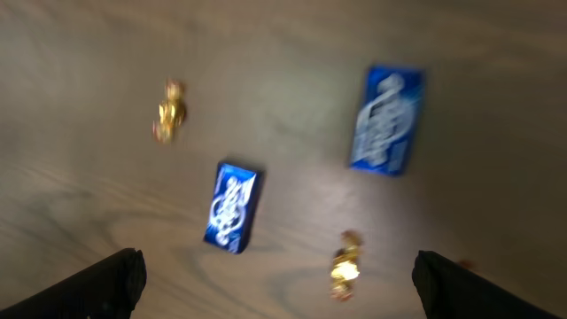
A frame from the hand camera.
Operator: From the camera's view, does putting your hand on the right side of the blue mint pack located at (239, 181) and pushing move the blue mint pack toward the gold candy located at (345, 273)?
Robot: no
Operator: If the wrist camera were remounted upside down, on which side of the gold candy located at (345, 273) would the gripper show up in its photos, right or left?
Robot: right
